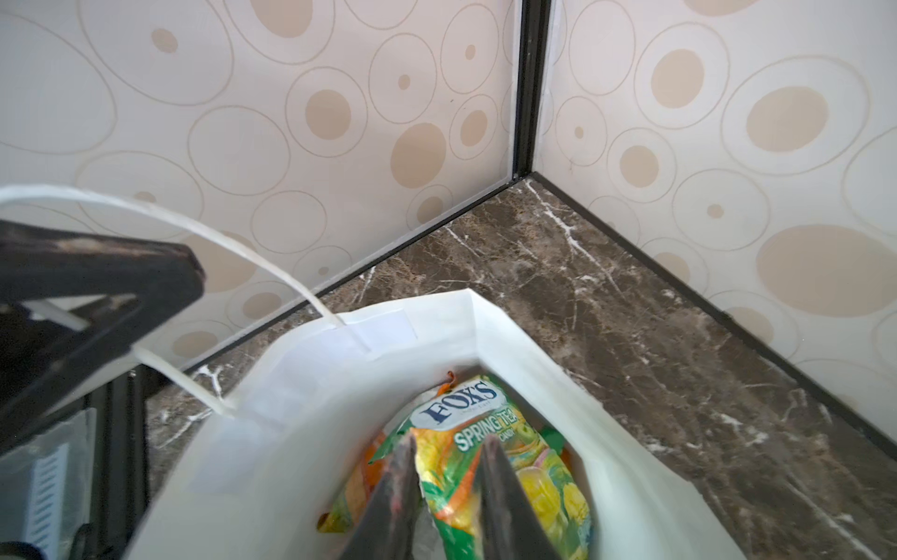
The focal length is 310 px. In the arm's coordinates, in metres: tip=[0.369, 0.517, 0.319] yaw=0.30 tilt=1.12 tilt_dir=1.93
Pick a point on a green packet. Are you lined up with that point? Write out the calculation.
Green packet: at (450, 424)
Where the gripper would land if lowered vertically: (466, 492)
Offset right in the image ≈ -0.012 m
Offset up in the image ≈ 0.040 m
Image right, in the arm's axes = (cos(yaw), sin(yaw)) = (cos(0.30), sin(0.30)) = (0.955, 0.296)
Image up, in the arm's axes = (-sin(yaw), cos(yaw)) = (-0.296, 0.955)
Move = offset right * image right + offset up * image up = -0.012 * (0.955, 0.296) + 0.040 * (-0.296, 0.955) = (-0.023, 0.035) m
New position = tip + move = (0.369, 0.517) + (-0.023, 0.035) = (0.346, 0.552) m
Distance to move = sqrt((-0.023)^2 + 0.035^2) = 0.042 m
Lined up (within 0.02 m)? 0.042 >= 0.02, so no
